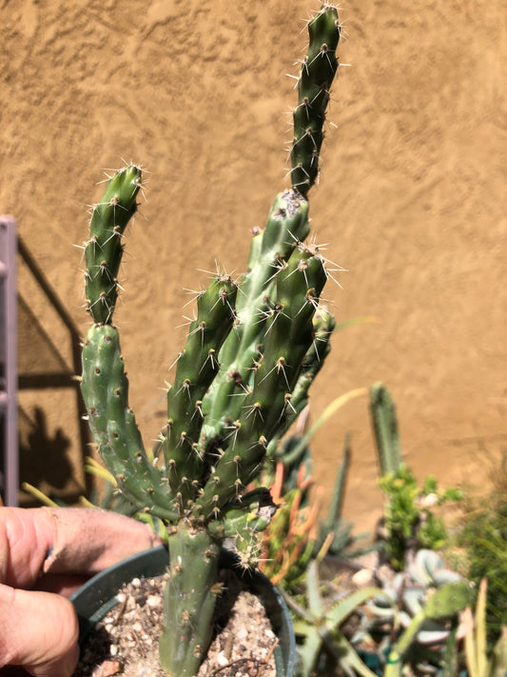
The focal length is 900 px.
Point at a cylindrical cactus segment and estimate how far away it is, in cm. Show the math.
Location: (268, 382)
Edge pixels: (217, 517), (316, 252)
Size in the image = sqrt((316 - 217)^2 + (517 - 252)^2) = 283 px
Actual size: about 9.6 cm
Distance from the camera = focal length * actual size / size in the image = 900 * 9.6 / 283 = 30.5 cm
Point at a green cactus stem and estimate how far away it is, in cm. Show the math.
Location: (119, 424)
Edge pixels: (88, 330), (165, 519)
Size in the image = sqrt((165 - 88)^2 + (519 - 330)^2) = 204 px
Actual size: about 7.5 cm
Distance from the camera = focal length * actual size / size in the image = 900 * 7.5 / 204 = 33.1 cm
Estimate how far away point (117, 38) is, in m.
0.459
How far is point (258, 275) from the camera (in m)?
0.358
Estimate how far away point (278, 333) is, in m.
0.299
